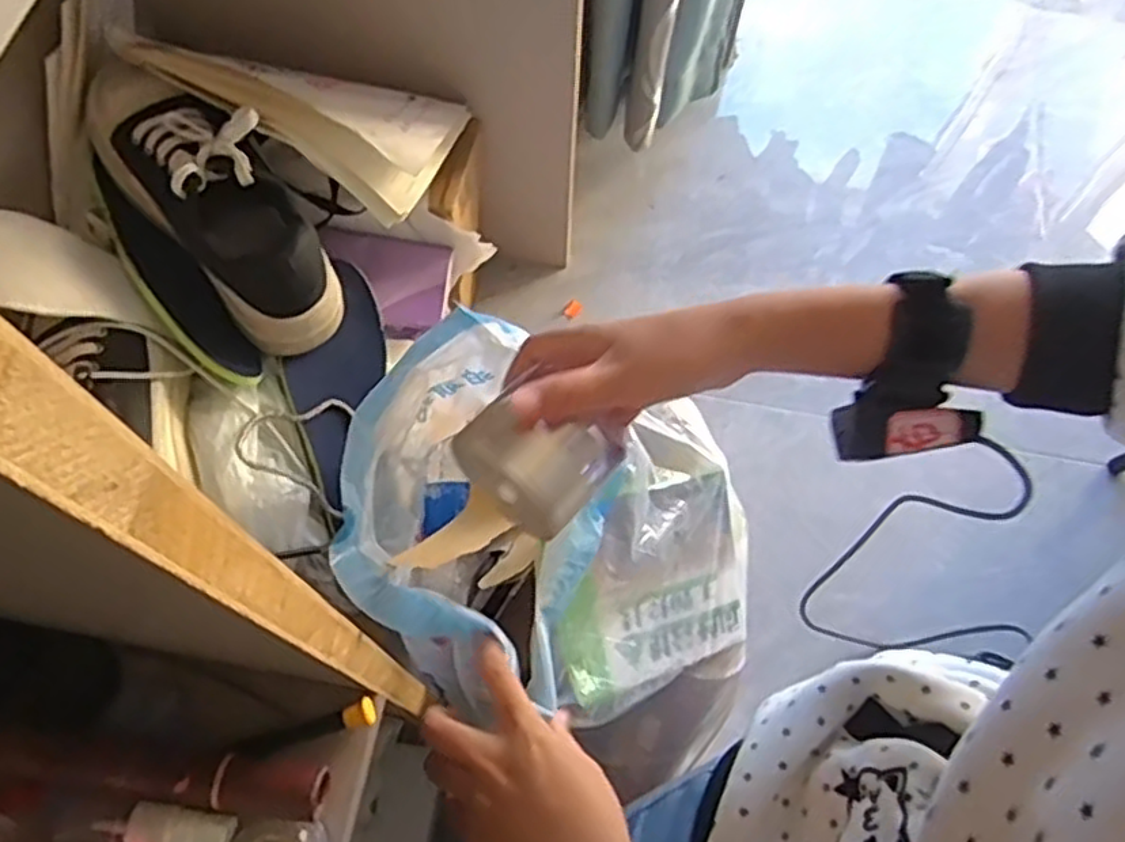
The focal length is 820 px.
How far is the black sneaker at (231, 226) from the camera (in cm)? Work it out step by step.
Edges: (105, 65), (336, 332)
True size across the line of sight ≈ 27.4 cm
Size in pixels = √((336 − 105)² + (332 − 65)²) = 353 px
Depth = focal length × true size ÷ size in pixels = 820 × 27.4 ÷ 353 = 63.6 cm
